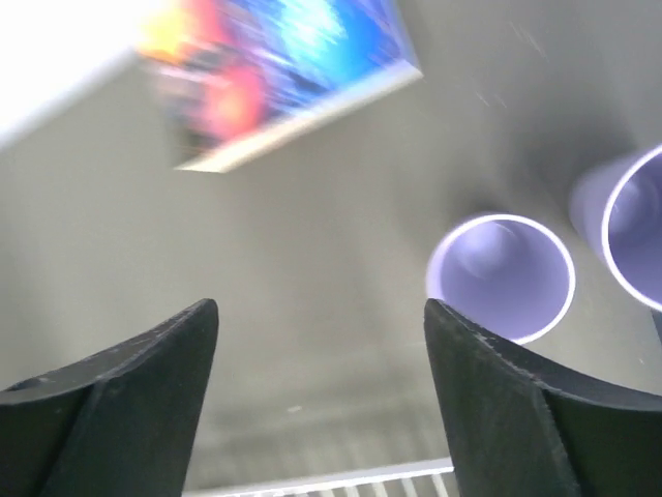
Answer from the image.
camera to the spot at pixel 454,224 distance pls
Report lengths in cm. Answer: 35.3
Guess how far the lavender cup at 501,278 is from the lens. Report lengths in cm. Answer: 34.0
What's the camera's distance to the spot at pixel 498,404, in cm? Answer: 8.5
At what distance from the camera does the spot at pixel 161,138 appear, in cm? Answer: 43.8
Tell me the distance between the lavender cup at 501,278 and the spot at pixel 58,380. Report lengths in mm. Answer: 328
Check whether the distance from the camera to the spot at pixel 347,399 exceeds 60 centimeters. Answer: nope
